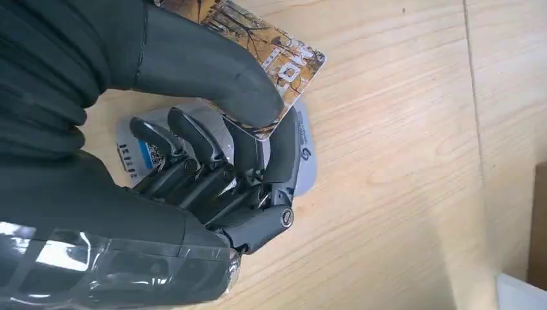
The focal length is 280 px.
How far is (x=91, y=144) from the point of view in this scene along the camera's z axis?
185 millimetres

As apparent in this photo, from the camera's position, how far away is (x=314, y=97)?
243 millimetres

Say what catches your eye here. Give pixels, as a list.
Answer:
- card (284, 55)

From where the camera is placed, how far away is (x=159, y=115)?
0.19 meters

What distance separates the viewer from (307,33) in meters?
0.23

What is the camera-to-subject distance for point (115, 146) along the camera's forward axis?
19.1cm

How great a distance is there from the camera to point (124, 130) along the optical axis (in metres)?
0.19
